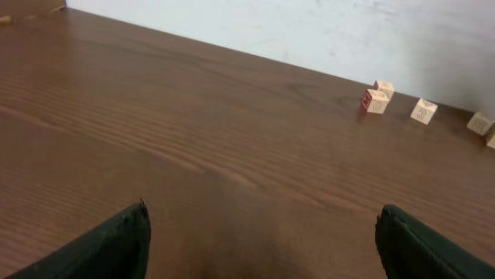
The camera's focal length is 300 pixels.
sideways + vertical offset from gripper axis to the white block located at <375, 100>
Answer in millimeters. Shift 184 millimeters to the right and 125 millimeters down.
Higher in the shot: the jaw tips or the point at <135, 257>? The jaw tips are higher in the shot.
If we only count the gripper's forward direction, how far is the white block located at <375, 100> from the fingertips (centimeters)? Estimated 38.5 centimeters.
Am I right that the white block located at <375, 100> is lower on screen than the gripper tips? No.
